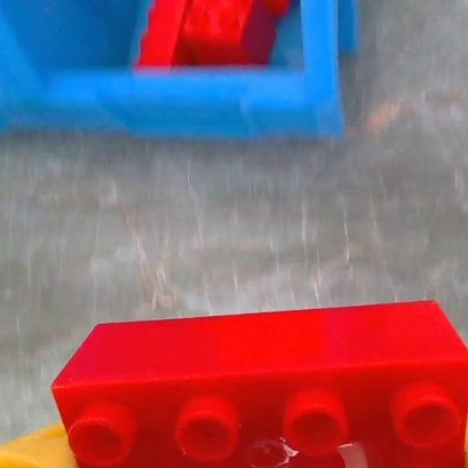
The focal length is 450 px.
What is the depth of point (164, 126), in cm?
22.3
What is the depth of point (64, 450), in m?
0.074
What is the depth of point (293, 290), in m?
0.227
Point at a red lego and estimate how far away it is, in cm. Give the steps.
Location: (317, 417)
Opposite edges: (69, 434), (467, 409)
Size in the image = √((467 − 69)² + (434 − 409)²) = 399 px
Physical size ≈ 6.1 cm
Depth = focal length × physical size / size in the image = 450 × 6.1 / 399 = 6.9 cm
